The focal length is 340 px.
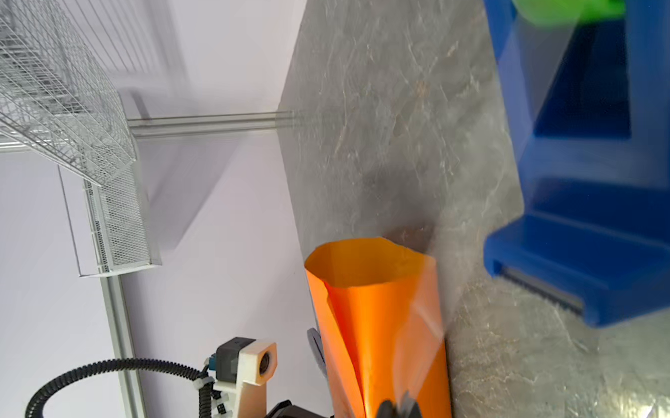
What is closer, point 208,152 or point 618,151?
point 618,151

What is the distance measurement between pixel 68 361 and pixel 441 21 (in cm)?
87.9

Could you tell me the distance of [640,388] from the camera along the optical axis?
11.9 centimetres

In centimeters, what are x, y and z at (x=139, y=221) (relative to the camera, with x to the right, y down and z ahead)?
(-34.0, 2.4, 68.2)

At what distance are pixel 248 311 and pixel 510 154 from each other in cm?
77.0

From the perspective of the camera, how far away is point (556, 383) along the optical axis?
161 mm

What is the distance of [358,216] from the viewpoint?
419 mm

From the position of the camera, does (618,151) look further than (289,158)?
No

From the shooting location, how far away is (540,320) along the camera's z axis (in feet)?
0.546

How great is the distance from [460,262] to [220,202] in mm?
730

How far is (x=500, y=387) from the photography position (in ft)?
0.677

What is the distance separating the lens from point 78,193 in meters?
0.657

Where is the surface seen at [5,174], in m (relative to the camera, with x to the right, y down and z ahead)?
(-0.620, -0.058, 0.786)

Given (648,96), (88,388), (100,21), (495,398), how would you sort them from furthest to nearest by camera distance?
(88,388) > (100,21) > (495,398) > (648,96)

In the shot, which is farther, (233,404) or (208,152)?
(208,152)

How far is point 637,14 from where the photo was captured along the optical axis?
61 mm

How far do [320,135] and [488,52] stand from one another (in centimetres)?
35.4

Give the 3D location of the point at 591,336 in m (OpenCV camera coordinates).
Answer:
(0.122, 0.057, 0.138)

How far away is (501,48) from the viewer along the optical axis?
0.317ft

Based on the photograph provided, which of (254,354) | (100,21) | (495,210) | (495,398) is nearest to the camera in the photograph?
(495,210)

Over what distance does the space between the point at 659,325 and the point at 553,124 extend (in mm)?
92

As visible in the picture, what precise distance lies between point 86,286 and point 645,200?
0.915 meters

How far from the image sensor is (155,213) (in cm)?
83.5
